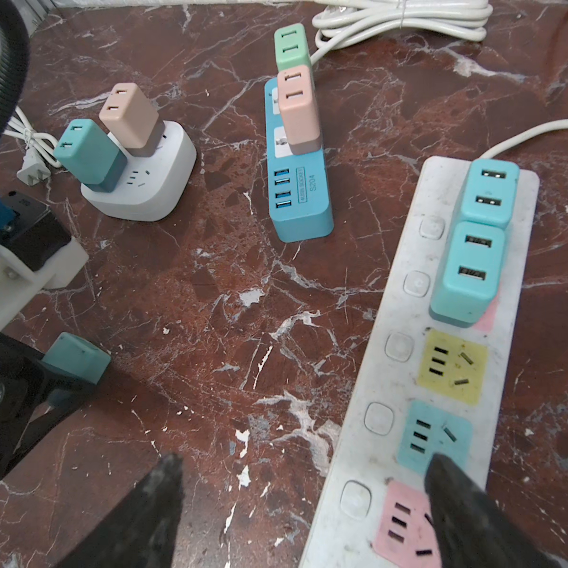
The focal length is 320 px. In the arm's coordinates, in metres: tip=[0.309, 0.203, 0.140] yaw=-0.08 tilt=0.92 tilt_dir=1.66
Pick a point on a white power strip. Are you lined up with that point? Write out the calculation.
White power strip: at (367, 466)
Where the gripper would land, going straight down: (335, 457)
Error right in the picture ≈ 0.018 m
Error up in the picture ≈ -0.005 m
Picture right, in the arm's axes = (cos(yaw), sin(yaw)) = (cos(-0.08), sin(-0.08)) = (0.997, -0.080)
Picture up, in the arm's axes = (-sin(yaw), cos(yaw)) = (0.080, 0.997)
Move = error right × picture right + error up × picture up = 0.018 × (0.997, -0.080) + (-0.005) × (0.080, 0.997) = (0.018, -0.006) m
New position = tip + move = (0.309, 0.203) + (0.018, -0.006) = (0.327, 0.197) m
Length of the move = √(0.018² + (-0.006)²) = 0.019 m
Lined up (within 0.02 m)? 0.019 < 0.02, so yes
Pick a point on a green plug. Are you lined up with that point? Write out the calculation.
Green plug: at (291, 48)
Where the gripper would land, going straight down: (335, 457)
Error right in the picture ≈ -0.013 m
Error up in the picture ≈ 0.279 m
Picture right, in the arm's axes = (cos(yaw), sin(yaw)) = (cos(-0.08), sin(-0.08)) = (0.997, -0.080)
Picture up, in the arm's axes = (-sin(yaw), cos(yaw)) = (0.080, 0.997)
Move = error right × picture right + error up × picture up = -0.013 × (0.997, -0.080) + 0.279 × (0.080, 0.997) = (0.009, 0.279) m
New position = tip + move = (0.309, 0.203) + (0.009, 0.279) = (0.318, 0.482) m
Length of the move = √(0.009² + 0.279²) = 0.279 m
Lined up (within 0.02 m)? 0.279 ≥ 0.02, so no
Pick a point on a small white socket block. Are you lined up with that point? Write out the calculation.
Small white socket block: at (143, 198)
Where the gripper would land, going straight down: (335, 457)
Error right in the picture ≈ -0.166 m
Error up in the picture ≈ 0.202 m
Picture right, in the arm's axes = (cos(yaw), sin(yaw)) = (cos(-0.08), sin(-0.08)) = (0.997, -0.080)
Picture up, in the arm's axes = (-sin(yaw), cos(yaw)) = (0.080, 0.997)
Move = error right × picture right + error up × picture up = -0.166 × (0.997, -0.080) + 0.202 × (0.080, 0.997) = (-0.149, 0.215) m
New position = tip + move = (0.309, 0.203) + (-0.149, 0.215) = (0.160, 0.418) m
Length of the move = √((-0.149)² + 0.215²) = 0.262 m
Lined up (within 0.02 m)? 0.262 ≥ 0.02, so no
